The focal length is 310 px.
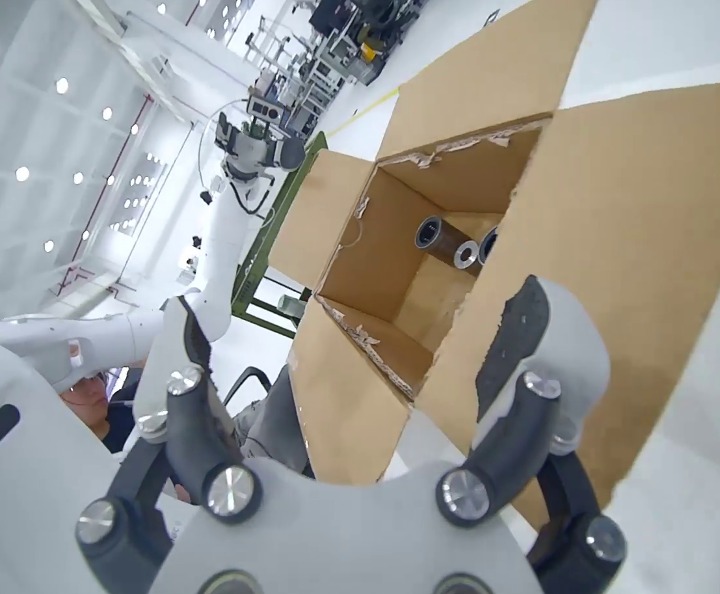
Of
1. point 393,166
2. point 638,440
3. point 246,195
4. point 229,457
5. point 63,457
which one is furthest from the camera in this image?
point 246,195

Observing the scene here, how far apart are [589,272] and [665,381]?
58 mm

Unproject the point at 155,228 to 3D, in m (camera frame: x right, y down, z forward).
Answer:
(-4.146, -1.375, 6.039)

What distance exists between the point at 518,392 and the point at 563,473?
26 millimetres

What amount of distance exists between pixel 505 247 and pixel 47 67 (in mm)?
6283

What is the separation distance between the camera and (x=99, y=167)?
5530 mm

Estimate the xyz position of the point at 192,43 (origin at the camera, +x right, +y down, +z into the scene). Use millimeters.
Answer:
(-2755, -4137, 4595)

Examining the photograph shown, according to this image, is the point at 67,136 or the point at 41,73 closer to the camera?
the point at 41,73

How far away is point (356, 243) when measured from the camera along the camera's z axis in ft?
1.59

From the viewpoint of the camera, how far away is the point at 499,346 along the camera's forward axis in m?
0.09

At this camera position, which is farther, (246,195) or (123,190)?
(123,190)

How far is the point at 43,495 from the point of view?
271mm

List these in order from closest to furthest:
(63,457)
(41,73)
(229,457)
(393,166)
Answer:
1. (229,457)
2. (63,457)
3. (393,166)
4. (41,73)

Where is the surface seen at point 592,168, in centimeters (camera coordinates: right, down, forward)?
(12.9, -7.1, 16.1)

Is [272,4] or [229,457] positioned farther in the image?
[272,4]

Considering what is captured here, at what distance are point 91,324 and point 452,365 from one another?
0.60 meters

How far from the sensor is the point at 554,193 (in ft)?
0.58

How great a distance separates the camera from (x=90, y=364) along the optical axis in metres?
0.51

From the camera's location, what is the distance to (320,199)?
499mm

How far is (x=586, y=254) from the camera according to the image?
0.493ft

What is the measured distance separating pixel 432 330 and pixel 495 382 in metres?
0.38

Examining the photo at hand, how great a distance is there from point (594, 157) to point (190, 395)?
21.9cm

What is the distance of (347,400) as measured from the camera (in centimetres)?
30.1
